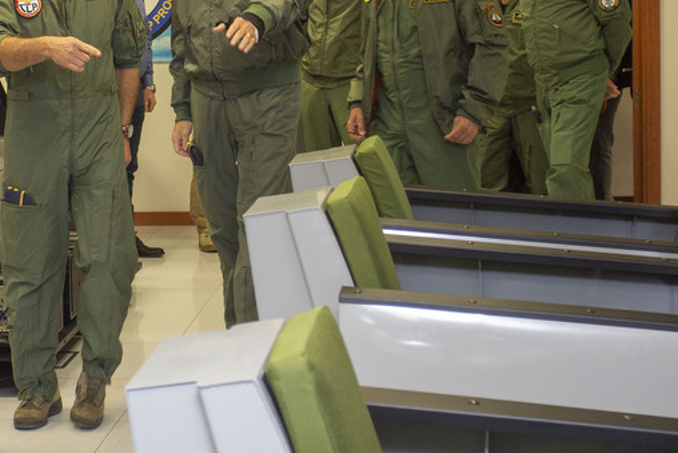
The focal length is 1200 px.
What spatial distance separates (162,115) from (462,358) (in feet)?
19.5

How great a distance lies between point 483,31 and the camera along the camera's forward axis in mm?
4414

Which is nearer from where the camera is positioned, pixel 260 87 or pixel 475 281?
pixel 475 281

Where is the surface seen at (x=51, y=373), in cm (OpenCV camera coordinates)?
(-92, 47, 381)

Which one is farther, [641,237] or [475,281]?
[641,237]

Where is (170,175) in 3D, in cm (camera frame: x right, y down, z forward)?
(-110, -33, 782)

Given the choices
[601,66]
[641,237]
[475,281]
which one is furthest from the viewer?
[601,66]

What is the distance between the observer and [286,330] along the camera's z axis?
1.32 m

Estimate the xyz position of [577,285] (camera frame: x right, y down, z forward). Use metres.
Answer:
(0.53, 0.13, 2.83)

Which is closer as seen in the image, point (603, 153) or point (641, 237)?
point (641, 237)

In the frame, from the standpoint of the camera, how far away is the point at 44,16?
11.8ft

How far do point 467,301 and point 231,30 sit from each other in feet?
4.73

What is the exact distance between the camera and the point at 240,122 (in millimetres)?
3739

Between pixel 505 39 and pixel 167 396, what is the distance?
3.47 metres

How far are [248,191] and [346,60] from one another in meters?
2.24

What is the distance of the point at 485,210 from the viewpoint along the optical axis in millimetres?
3663

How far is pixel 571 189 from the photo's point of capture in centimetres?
568

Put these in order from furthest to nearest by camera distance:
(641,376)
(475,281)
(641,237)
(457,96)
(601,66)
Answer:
1. (601,66)
2. (457,96)
3. (641,237)
4. (475,281)
5. (641,376)

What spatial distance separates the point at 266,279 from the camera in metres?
2.25

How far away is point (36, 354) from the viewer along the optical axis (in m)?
3.73

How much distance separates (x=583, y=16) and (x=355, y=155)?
3146 millimetres

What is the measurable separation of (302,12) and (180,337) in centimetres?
245

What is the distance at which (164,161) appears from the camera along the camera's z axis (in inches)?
308
